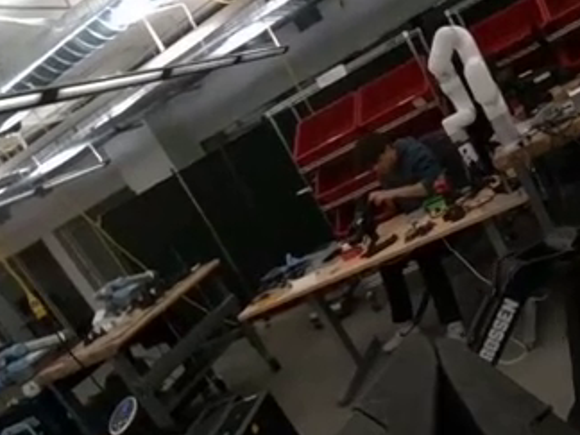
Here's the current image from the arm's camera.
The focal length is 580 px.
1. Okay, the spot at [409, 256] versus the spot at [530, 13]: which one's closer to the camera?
Looking at the spot at [409, 256] and the spot at [530, 13], what sits nearer the lens is the spot at [409, 256].
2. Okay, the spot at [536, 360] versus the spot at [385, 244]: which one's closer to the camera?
Looking at the spot at [536, 360] and the spot at [385, 244], what sits nearer the lens is the spot at [536, 360].
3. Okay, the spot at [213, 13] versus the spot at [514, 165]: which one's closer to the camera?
Looking at the spot at [213, 13] and the spot at [514, 165], what sits nearer the lens is the spot at [514, 165].
